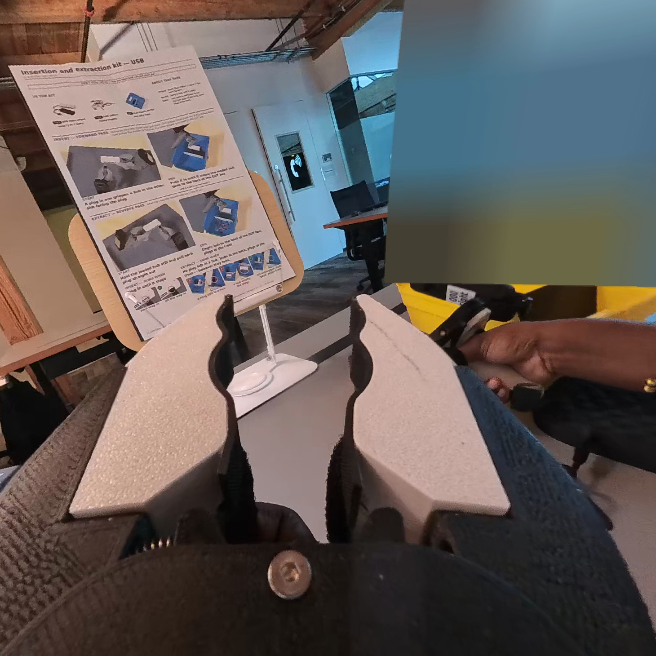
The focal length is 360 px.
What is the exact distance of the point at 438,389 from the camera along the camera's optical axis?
8.8 centimetres

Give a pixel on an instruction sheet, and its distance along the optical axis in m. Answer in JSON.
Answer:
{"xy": [147, 179], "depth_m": 0.545}

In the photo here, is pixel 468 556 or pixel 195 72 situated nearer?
pixel 468 556

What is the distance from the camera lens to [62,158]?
19.17 inches

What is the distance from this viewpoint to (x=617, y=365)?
34.0 centimetres

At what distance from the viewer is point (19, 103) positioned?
14.897ft

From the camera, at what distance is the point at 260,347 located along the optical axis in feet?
9.796

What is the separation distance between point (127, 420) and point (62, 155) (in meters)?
0.603

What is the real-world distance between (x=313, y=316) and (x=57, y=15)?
11.758 ft

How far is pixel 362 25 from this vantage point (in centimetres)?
483.9

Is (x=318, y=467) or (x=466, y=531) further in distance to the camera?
(x=318, y=467)

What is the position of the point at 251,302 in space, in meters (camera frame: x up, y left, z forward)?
(0.044, 0.134, 0.602)

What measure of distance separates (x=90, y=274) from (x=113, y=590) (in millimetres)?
564

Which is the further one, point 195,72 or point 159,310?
point 195,72

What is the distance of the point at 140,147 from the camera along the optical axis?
0.545 meters

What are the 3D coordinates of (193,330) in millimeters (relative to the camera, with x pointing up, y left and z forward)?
(-1, 40, 102)

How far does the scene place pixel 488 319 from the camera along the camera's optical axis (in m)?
0.417

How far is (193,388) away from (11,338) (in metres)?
2.819
